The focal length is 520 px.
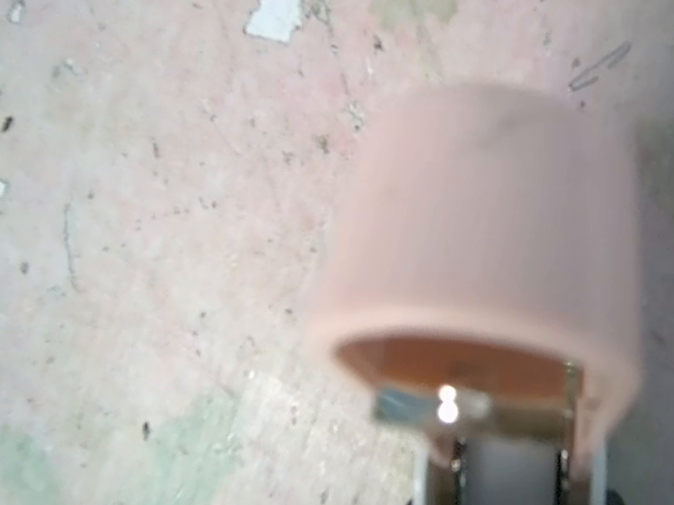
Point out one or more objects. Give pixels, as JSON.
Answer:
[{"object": "stapler", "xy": [483, 222]}]

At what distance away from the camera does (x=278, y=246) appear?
0.11m

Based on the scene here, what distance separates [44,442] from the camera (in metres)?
0.14

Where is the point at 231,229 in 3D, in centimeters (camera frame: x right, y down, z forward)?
(-1.9, -0.4, 11.8)

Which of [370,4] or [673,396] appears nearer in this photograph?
[673,396]

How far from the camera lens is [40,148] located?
0.449ft

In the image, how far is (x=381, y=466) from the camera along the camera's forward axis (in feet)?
0.35

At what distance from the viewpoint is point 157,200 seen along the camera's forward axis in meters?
0.12

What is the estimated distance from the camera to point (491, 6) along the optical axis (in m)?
0.09

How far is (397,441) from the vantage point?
10.6 cm

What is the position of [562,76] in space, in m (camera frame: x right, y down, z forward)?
(0.040, -0.030, 0.086)

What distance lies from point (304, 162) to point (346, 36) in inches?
0.96

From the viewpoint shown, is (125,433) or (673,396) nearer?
(673,396)

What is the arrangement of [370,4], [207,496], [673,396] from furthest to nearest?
1. [207,496]
2. [370,4]
3. [673,396]

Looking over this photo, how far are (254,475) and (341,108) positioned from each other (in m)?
0.07

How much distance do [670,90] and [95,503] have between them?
0.472 ft

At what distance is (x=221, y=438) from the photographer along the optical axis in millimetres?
123

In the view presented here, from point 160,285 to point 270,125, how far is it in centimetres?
4.0
